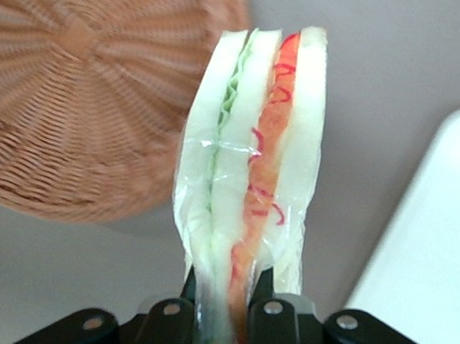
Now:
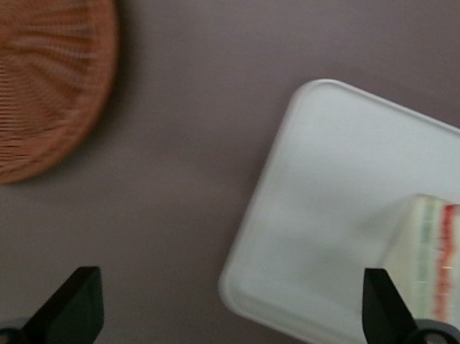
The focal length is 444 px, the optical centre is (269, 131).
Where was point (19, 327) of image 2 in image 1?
on the gripper
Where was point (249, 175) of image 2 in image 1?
[375, 213]
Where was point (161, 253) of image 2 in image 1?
hidden
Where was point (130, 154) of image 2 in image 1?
hidden
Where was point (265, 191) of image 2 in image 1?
[392, 231]
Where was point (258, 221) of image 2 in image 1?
[381, 263]
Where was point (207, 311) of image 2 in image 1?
out of view
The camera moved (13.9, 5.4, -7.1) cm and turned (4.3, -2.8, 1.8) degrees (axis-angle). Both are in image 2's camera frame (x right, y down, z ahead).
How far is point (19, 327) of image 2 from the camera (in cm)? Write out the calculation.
Match in image 1: it moves with the camera, so can't triangulate
Depth by eye ≈ 11.2 cm
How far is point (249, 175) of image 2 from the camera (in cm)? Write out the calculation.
Match in image 1: (375, 213)
Lens distortion: small
Without the rotation = (375, 213) rotated by (-4.3, 2.8, -1.8) degrees = (403, 246)
Parallax in x = 403 - 249 = 154 px
Pixels from centre = 403 - 269 = 134 px
Depth = (focal length * move right - pixels from centre * move ahead) / parallax = (444 * 13.9 - 134 * (-7.1)) / 154 = (6171.6 - (-951.4)) / 154 = 7123 / 154 = 46.3 cm
